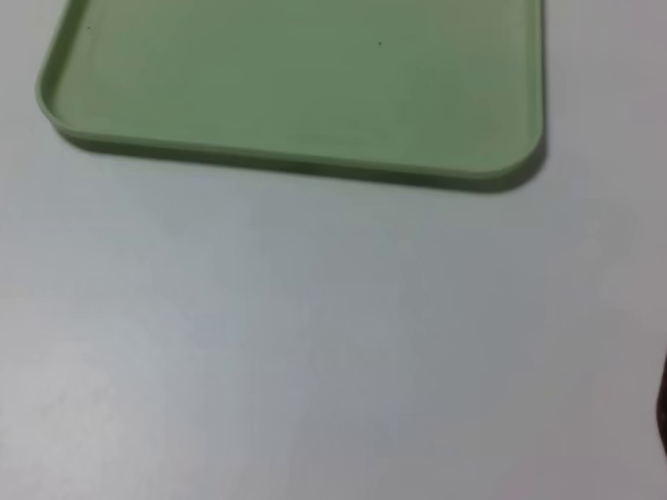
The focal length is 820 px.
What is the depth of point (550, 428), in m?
0.346
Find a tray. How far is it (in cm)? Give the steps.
Pixel: (301, 4)
Edge pixels: (62, 22), (542, 22)
Size in the image = 542 - 62 = 480 px
Actual size ≈ 27.0 cm
Distance from the camera = focal length * actual size / size in the image = 820 * 27.0 / 480 = 46.1 cm
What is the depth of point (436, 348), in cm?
36.5
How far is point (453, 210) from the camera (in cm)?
40.3
